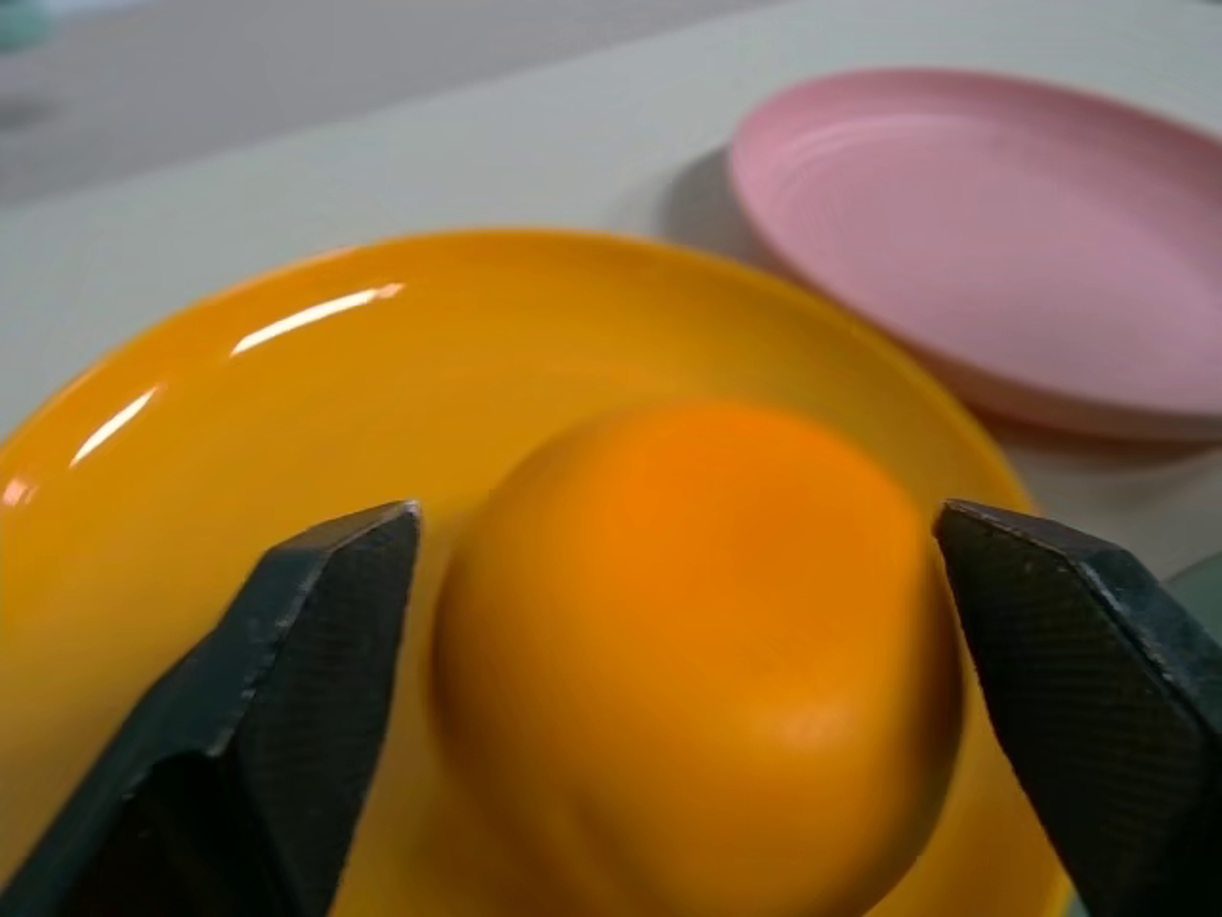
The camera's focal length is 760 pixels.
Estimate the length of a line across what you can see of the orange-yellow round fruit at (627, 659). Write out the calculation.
Real span ≈ 5.9 cm
Edge pixels: (436, 659), (946, 659)
Span in pixels = 946 - 436 = 510 px
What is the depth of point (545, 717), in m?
0.077
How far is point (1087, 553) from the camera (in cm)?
7.3
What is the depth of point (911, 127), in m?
0.293
